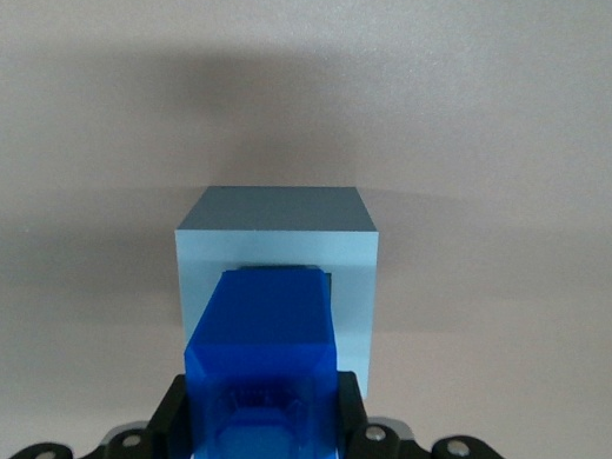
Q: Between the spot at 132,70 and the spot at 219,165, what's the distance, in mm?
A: Straight line: 72 mm.
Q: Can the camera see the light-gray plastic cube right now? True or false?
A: true
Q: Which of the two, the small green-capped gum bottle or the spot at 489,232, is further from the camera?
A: This photo doesn't show any small green-capped gum bottle.
